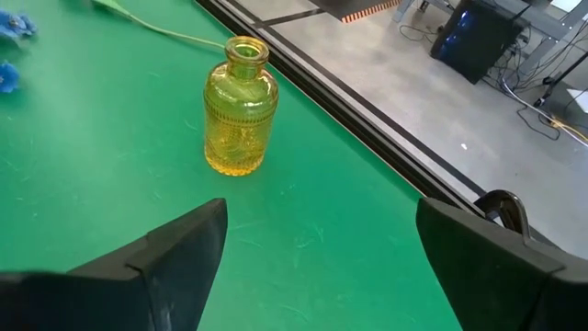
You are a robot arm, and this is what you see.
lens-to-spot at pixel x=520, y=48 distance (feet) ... 7.2
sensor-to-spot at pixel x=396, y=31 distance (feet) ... 8.0
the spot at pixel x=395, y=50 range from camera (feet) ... 7.3
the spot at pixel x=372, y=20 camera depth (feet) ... 8.1
